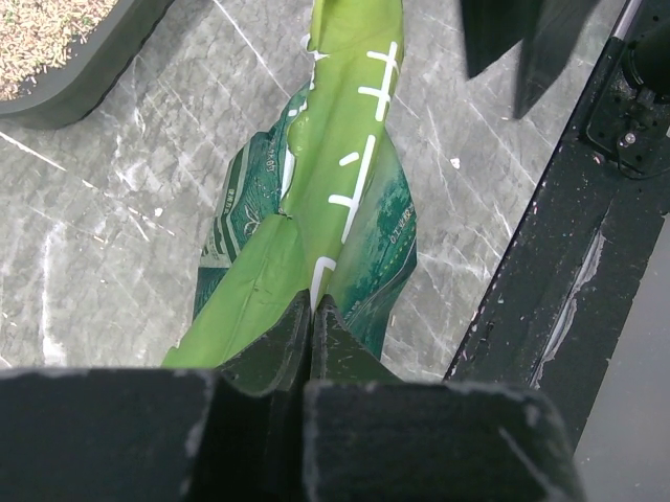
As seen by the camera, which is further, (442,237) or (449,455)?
(442,237)

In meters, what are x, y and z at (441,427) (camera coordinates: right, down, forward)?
(0.008, 0.014, 0.032)

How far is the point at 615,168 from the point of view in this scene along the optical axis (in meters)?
0.365

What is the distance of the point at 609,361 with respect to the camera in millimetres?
335

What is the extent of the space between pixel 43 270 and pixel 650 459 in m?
0.491

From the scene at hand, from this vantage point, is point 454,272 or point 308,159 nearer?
point 308,159

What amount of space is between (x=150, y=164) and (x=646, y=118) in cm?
43.2

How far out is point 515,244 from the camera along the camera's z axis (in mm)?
343

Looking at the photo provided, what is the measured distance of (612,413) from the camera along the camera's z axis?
328 mm

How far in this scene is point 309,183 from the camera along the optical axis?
0.156m

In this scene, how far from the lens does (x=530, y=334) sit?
332 millimetres

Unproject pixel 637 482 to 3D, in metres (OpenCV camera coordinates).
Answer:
(0.241, 0.182, 0.323)

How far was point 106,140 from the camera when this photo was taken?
0.314 meters

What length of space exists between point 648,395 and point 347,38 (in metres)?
0.369

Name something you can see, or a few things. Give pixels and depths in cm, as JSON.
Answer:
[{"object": "green bag", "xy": [345, 188], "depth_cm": 15.1}]

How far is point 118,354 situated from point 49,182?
0.139 meters

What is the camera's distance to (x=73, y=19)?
12.60 inches
